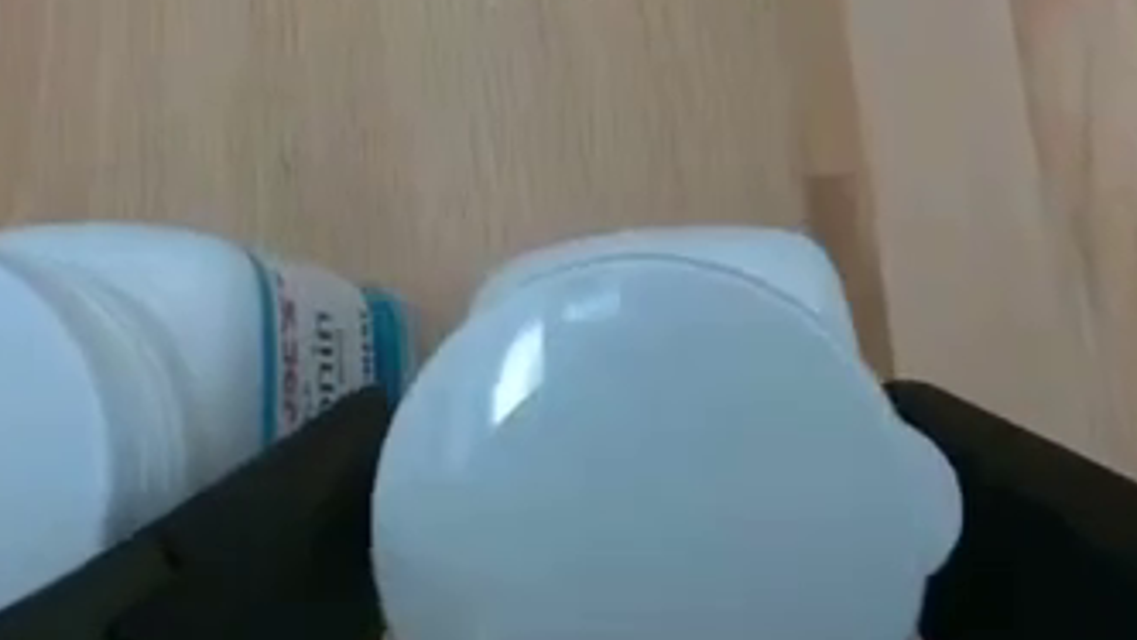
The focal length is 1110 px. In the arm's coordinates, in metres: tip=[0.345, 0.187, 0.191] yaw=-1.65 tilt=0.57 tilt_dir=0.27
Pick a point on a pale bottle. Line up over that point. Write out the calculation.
Pale bottle: at (635, 525)
Going straight down, the gripper lands at: (637, 438)
Error right in the picture ≈ 0.004 m
Error up in the picture ≈ -0.007 m
Picture right, in the arm's axes = (cos(yaw), sin(yaw)) = (cos(-1.65), sin(-1.65)) = (-0.079, -0.997)
Picture up, in the arm's axes = (-sin(yaw), cos(yaw)) = (0.997, -0.079)
Move = error right * picture right + error up * picture up = 0.004 * (-0.079, -0.997) + (-0.007) * (0.997, -0.079) = (-0.007, -0.003) m
Goal = tip + move = (0.345, 0.187) + (-0.007, -0.003) = (0.338, 0.184) m
Distance to move = sqrt((-0.007)^2 + (-0.003)^2) = 0.008 m
Lined up already (within 0.02 m)? 0.008 < 0.02, so yes
